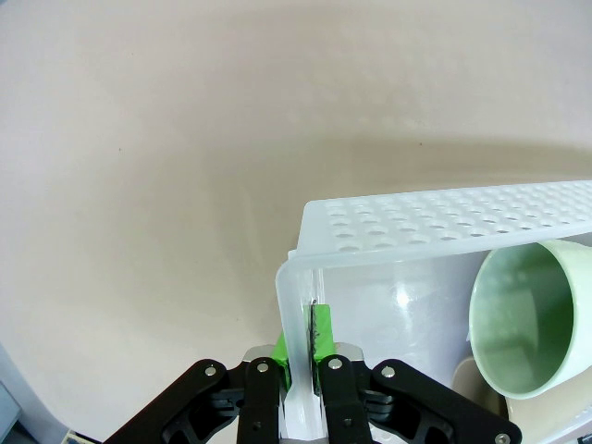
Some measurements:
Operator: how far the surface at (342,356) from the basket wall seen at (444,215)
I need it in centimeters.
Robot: 6.6 centimeters
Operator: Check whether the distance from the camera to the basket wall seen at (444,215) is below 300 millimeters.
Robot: yes
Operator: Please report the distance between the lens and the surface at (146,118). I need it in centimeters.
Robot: 18.3 centimeters
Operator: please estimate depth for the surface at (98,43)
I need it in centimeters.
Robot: 16.3 centimeters
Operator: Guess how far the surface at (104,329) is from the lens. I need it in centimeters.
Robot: 26.6 centimeters
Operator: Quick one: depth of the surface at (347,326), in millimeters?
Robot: 214 millimeters
